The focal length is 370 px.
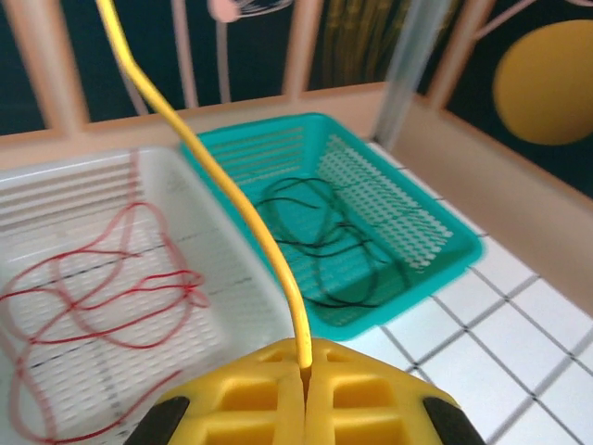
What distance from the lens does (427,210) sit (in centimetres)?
49.2

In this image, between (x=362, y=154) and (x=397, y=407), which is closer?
(x=397, y=407)

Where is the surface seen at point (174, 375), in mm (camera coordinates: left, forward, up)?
(123, 372, -155)

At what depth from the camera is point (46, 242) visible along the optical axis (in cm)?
45.3

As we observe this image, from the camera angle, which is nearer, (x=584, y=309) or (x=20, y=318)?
(x=20, y=318)

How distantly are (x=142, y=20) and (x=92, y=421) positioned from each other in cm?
43.6

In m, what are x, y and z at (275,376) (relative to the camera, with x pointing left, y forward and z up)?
(0.004, 0.072, -0.030)

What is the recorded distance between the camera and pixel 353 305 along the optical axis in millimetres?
471

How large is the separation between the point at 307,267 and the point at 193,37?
13.46 inches

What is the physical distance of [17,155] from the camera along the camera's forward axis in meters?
0.453

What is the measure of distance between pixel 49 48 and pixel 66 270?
0.830 ft

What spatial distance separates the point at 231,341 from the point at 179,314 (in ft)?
0.229

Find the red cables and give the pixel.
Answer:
(102,297)

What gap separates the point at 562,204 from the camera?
1.907 feet

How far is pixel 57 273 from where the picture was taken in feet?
1.419

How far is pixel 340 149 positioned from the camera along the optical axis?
59.3cm

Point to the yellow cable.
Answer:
(239,198)

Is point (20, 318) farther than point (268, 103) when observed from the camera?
No

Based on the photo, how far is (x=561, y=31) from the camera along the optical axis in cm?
52.2
